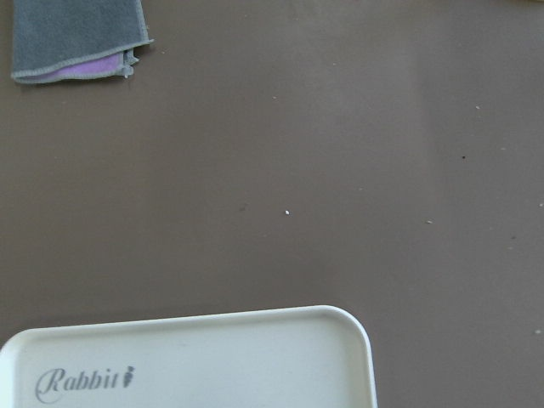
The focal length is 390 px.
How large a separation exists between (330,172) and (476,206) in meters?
0.119

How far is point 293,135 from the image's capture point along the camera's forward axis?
0.340 metres

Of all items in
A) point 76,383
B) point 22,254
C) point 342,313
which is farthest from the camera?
point 22,254

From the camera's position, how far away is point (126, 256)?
0.341 m

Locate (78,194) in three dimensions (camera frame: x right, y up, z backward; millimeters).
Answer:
(-176, 8, -355)

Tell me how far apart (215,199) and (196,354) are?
0.422 feet

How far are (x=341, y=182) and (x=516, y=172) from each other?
0.453ft

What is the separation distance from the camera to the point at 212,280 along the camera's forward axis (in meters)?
0.329

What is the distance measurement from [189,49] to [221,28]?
0.115 ft

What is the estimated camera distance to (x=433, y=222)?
315 millimetres

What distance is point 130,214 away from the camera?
0.346m

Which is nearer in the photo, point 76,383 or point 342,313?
point 342,313

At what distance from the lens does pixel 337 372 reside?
304 millimetres

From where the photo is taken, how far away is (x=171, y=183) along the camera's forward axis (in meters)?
0.346

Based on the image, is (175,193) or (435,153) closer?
(435,153)

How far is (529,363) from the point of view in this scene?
0.292m

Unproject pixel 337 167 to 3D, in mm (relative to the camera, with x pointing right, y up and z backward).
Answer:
(54, 29, -331)

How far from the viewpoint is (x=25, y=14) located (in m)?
0.381

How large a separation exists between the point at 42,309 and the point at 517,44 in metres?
0.466

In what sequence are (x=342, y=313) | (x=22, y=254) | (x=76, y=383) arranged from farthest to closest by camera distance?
(x=22, y=254) → (x=76, y=383) → (x=342, y=313)

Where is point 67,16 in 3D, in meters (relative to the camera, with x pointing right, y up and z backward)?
(-0.199, 0.180, -0.379)

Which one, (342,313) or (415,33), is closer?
(342,313)

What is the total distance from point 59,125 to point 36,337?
7.47 inches
